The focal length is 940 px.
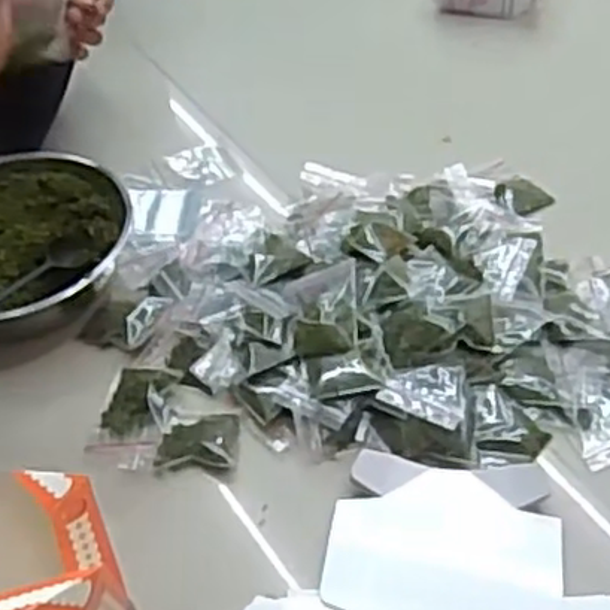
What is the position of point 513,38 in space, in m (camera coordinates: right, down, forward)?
(0.291, -0.371, 1.289)

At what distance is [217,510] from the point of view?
0.761m

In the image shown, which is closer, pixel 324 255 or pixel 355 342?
pixel 355 342

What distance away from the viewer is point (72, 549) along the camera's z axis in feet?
2.047

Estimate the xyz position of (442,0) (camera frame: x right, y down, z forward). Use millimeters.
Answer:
(189, -415, 1278)

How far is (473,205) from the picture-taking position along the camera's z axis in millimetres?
977

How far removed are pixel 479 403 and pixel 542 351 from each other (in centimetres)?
8.1

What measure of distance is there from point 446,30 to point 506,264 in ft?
1.771

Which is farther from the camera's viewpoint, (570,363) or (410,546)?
(570,363)

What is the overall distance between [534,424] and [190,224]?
0.419 m

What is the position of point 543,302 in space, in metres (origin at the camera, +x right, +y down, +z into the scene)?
(0.222, -0.003, 0.852)

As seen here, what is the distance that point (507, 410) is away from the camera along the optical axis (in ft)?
2.606

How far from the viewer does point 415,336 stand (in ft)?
2.666

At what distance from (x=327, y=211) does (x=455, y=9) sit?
50.6 centimetres

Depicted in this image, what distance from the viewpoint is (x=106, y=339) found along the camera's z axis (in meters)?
0.918

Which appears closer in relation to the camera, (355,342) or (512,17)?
(355,342)

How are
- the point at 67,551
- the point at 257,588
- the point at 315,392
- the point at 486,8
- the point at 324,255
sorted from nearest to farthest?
the point at 67,551, the point at 257,588, the point at 315,392, the point at 324,255, the point at 486,8

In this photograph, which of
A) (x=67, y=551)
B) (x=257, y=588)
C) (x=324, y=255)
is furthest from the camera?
(x=324, y=255)

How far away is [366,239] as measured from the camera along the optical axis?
0.876 metres

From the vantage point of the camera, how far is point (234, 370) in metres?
0.837

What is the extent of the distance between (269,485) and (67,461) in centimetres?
17.1

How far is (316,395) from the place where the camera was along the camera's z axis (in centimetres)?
79.9

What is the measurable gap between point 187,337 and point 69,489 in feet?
0.907
